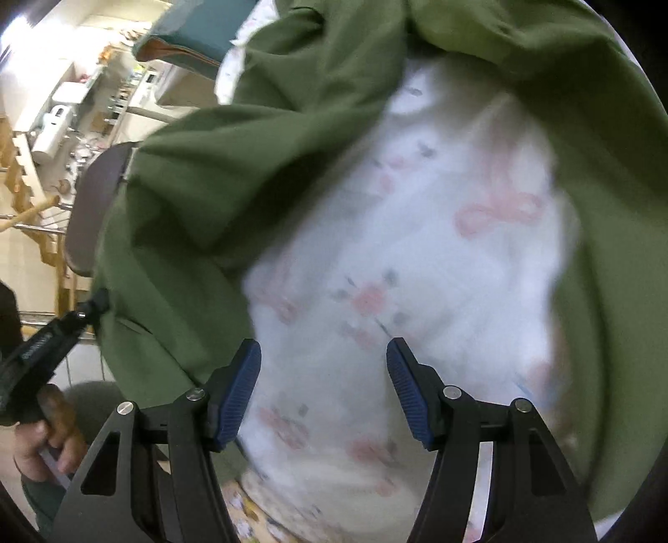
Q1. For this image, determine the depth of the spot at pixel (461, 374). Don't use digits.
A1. Eleven centimetres.

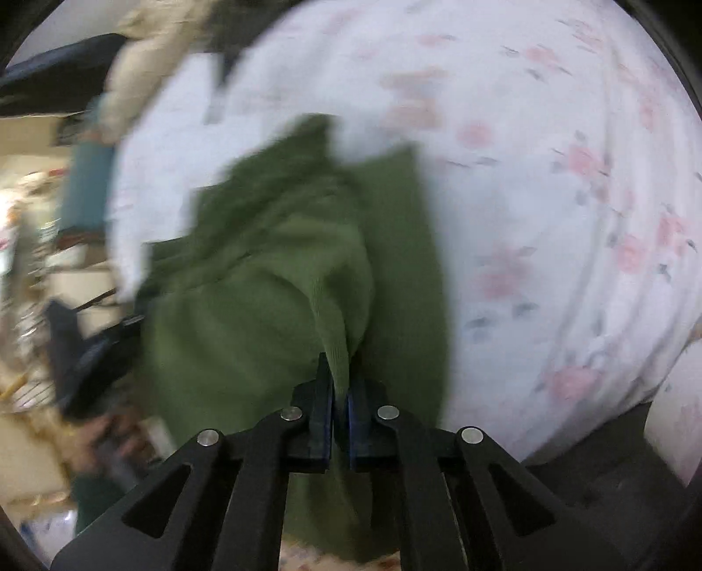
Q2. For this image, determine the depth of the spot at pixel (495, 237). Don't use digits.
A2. Fifteen centimetres.

